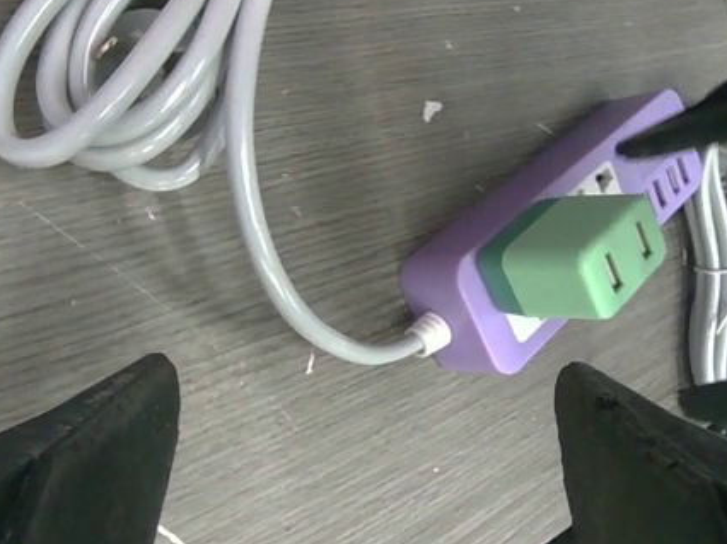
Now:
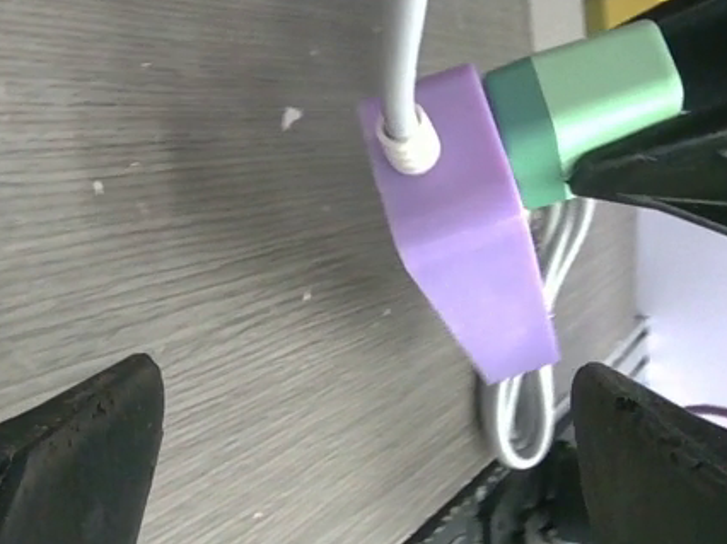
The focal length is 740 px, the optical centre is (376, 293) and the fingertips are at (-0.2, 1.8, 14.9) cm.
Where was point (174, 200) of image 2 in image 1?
[324, 200]
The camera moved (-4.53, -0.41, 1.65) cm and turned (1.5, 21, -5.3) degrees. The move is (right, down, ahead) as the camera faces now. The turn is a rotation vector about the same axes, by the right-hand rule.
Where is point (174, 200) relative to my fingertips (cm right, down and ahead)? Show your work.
In image 1: (324, 200)
Lens distortion: small
Corrected for the turn = (324, 200) rotated by (-1.5, -21, 5.3) degrees = (41, 193)
Parallax in x = 41 - 174 = -133 px
Pixels from centre = 41 - 376 = -335 px
Depth = (focal length * move right - pixels from centre * move ahead) / parallax = (740 * (-4.53) - (-335) * 1.65) / (-133) = (-3352.2 - (-552.75)) / (-133) = -2799.45 / (-133) = 21.0 cm
Right of the camera = (x - centre x) * depth / focal length = (174 - 376) * 21.0 / 740 = -5.7 cm
Down from the camera = (y - centre y) * depth / focal length = (200 - 293) * 21.0 / 740 = -2.6 cm
Offset = (right, down, depth) - fingertips = (-5.7, -2.6, 21.0) - (-0.2, 1.8, 14.9) = (-5.5, -4.4, 6.1) cm
Between the fingers? no
